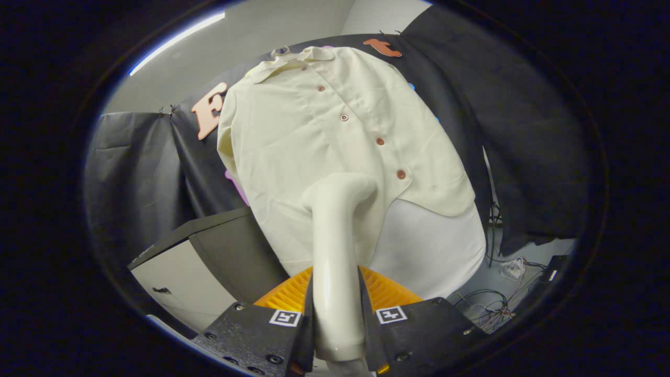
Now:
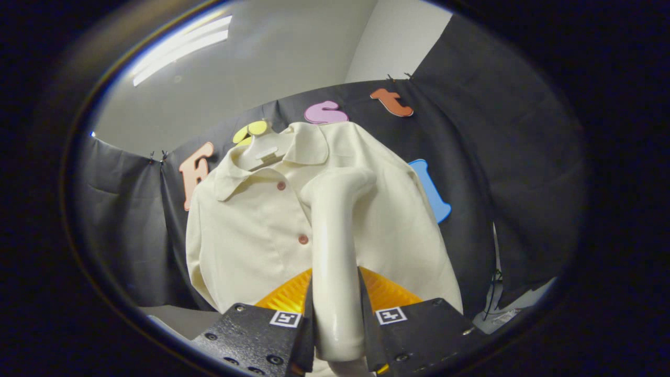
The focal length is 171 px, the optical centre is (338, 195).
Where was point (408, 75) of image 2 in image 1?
[398, 32]
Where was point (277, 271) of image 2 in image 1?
[300, 113]
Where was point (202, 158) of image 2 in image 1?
[215, 95]
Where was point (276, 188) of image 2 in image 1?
[300, 73]
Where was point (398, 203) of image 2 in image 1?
[384, 80]
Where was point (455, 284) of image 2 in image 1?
[438, 130]
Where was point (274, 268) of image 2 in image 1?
[298, 112]
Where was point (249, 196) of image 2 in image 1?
[280, 79]
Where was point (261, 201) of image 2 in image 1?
[289, 80]
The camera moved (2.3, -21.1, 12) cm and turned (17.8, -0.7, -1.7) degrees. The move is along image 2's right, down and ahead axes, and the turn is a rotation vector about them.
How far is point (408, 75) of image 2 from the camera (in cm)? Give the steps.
In image 1: (398, 32)
Lens distortion: too large to triangulate
Estimated depth: about 91.5 cm
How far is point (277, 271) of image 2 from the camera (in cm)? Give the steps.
In image 1: (300, 113)
Lens distortion: too large to triangulate
Estimated depth: about 21.5 cm
